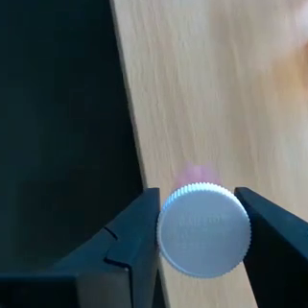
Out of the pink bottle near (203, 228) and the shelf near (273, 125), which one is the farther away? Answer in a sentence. The shelf is the farther one.
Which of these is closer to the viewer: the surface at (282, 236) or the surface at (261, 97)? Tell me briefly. The surface at (282, 236).
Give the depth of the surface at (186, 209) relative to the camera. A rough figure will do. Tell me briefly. About 88 millimetres.
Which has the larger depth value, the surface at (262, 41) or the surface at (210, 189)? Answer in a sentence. The farther one is the surface at (262, 41).
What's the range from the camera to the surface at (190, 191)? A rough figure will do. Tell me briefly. Estimated at 88 millimetres.
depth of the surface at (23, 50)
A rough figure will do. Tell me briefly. 223 millimetres from the camera.
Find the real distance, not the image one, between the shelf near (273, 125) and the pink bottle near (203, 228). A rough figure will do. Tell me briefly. ~122 millimetres
